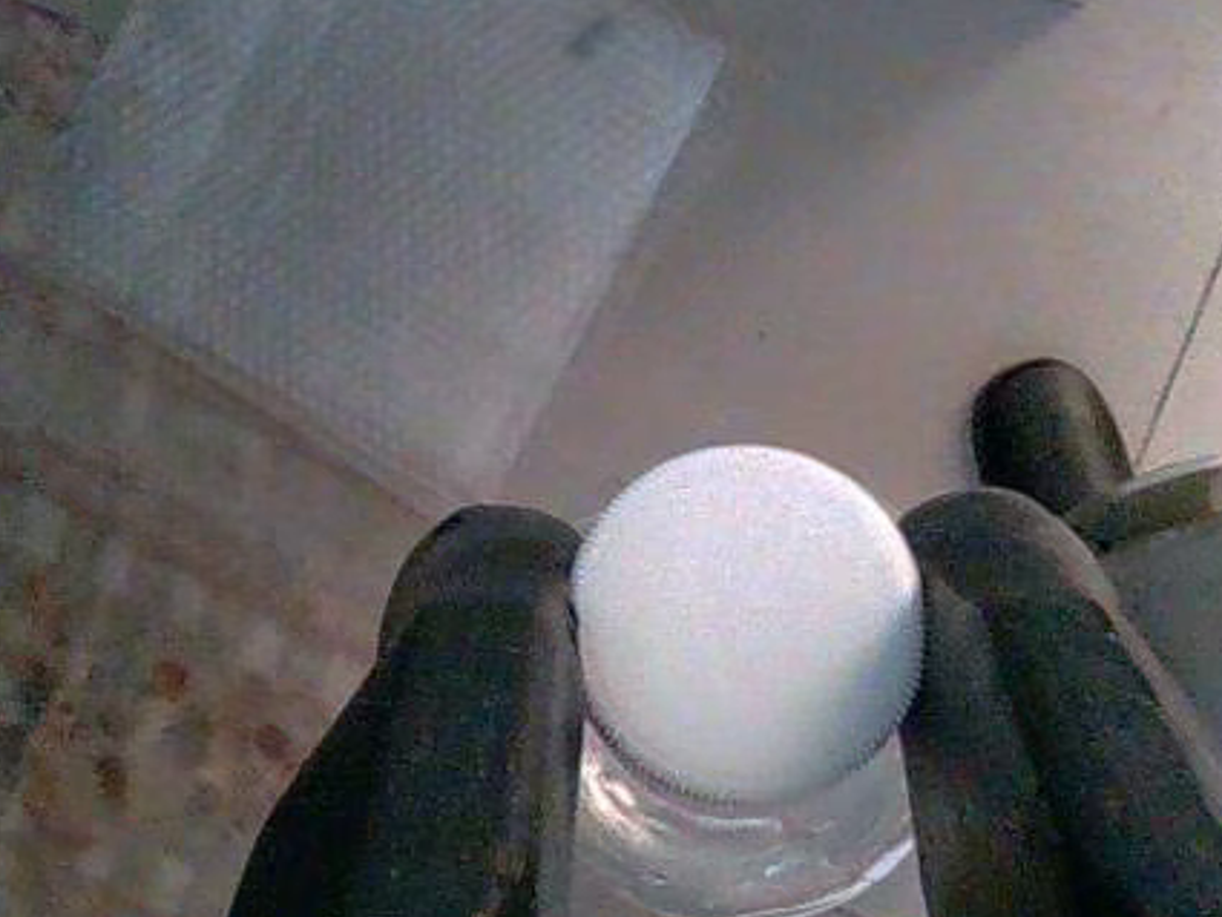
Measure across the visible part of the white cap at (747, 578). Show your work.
Actual size ≈ 2.7 cm
Opposite edges: (747, 447), (747, 800)
Apparent size = 800 − 447 = 353 px
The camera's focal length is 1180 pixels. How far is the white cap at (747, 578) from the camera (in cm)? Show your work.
Distance from the camera = focal length × actual size ÷ apparent size = 1180 × 2.7 ÷ 353 = 9.0 cm
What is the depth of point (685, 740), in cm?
8.7
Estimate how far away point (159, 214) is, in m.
0.689
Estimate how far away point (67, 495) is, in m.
0.738
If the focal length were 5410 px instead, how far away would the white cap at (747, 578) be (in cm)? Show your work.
Distance from the camera = focal length × actual size ÷ apparent size = 5410 × 2.7 ÷ 353 = 41.4 cm
